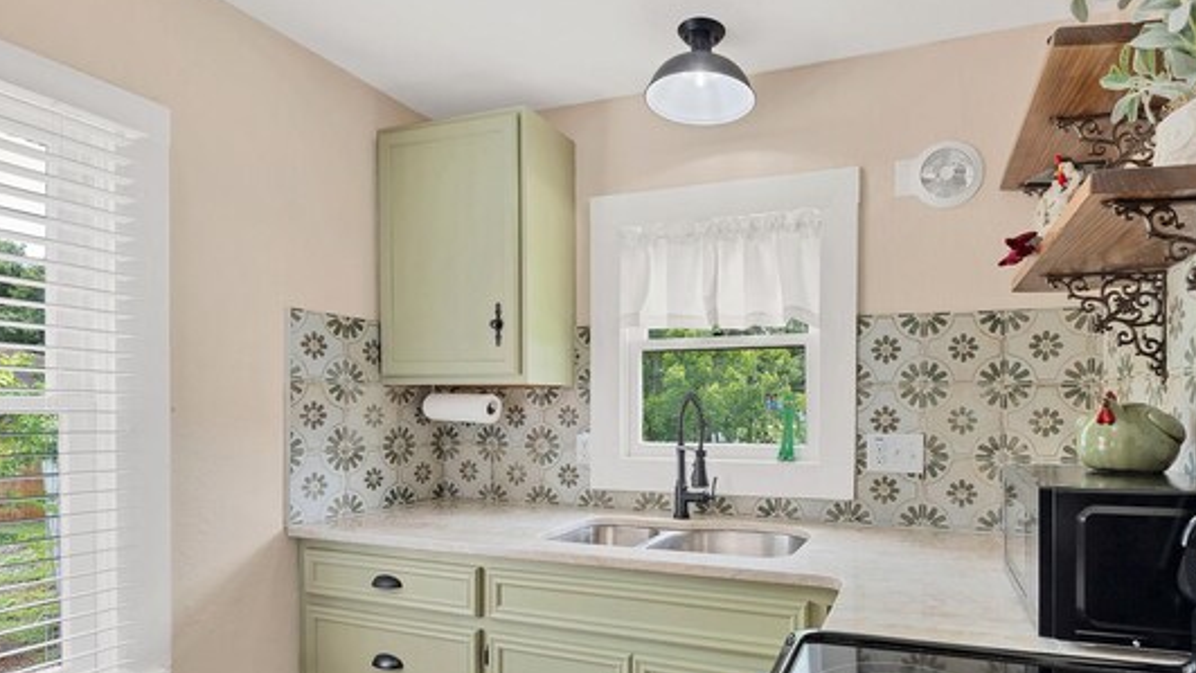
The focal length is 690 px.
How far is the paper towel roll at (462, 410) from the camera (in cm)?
251.4
